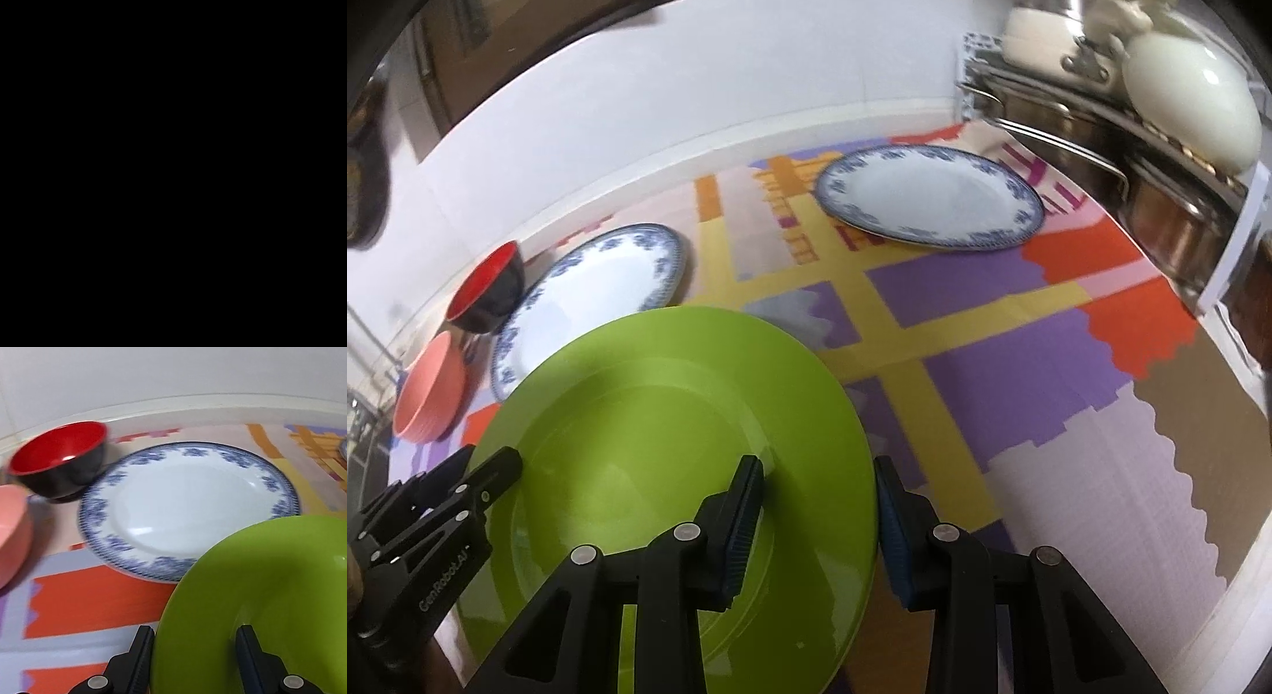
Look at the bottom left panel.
* **greater camera distance (the point at <72, 436>, the many-coloured patterned mat at <77, 600>):** The point at <72, 436>.
* **deeper of the white wall at <181, 358> and the large blue-and-white plate at <185, 500>:** The white wall.
* **range to the point at <41, 449>:** 0.298 metres.
* **camera proximity the point at <231, 485> vs the point at <329, 681>:** The point at <329, 681>.
* **measured depth of the point at <317, 482>:** 0.284 metres.
